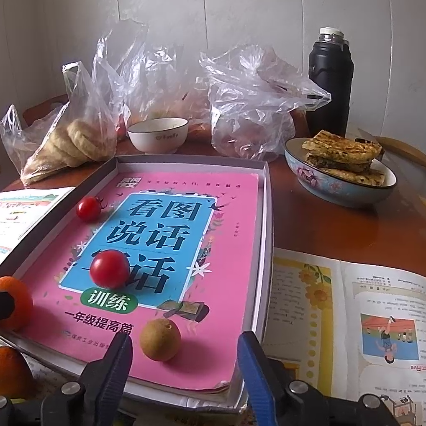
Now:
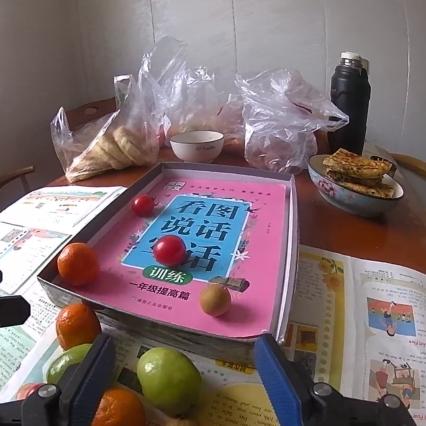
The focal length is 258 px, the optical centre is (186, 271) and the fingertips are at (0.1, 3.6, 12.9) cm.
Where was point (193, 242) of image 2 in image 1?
[143, 253]
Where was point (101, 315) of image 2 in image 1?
[30, 358]
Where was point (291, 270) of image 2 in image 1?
[263, 284]
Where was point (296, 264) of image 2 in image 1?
[270, 276]
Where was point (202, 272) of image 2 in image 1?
[151, 294]
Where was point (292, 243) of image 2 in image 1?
[265, 247]
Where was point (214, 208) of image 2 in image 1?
[171, 207]
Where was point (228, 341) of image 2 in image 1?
[179, 395]
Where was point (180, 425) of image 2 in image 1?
out of view
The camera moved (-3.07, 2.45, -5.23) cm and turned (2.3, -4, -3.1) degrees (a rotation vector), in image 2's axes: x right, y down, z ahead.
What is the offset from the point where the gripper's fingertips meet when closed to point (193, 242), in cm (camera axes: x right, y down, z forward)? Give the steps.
Same point in image 1: (143, 253)
Lens distortion: small
Without the rotation = (143, 253) rotated by (-2.3, 4, 3.1) degrees = (162, 262)
Disparity in x = 162 - 193 = -31 px
Pixels from centre = 162 - 186 = -24 px
Depth = (focal length * move right - pixels from centre * move ahead) / disparity = (258 * (-3.07) - (-24) * (-5.23)) / (-31) = (-792.06 - 125.52) / (-31) = -917.58 / (-31) = 29.6 cm
Right of the camera = (x - centre x) * depth / focal length = (193 - 186) * 29.6 / 258 = 0.8 cm
Down from the camera = (y - centre y) * depth / focal length = (242 - 271) * 29.6 / 258 = -3.3 cm
From the fingertips = (right, down, depth) - fingertips = (0.8, -3.3, 29.6) - (0.1, 3.6, 12.9) = (0.7, -6.9, 16.7) cm
Between the fingers? no
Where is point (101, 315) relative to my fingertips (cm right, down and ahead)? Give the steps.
Same point in image 1: (30, 358)
Lens distortion: too large to triangulate
Depth by eye: about 21.0 cm
Right of the camera: about -7.3 cm
Down from the camera: about 3.8 cm
From the fingertips = (right, down, depth) - fingertips = (-7.3, 3.8, 21.0) - (0.1, 3.6, 12.9) = (-7.4, 0.2, 8.1) cm
Between the fingers? no
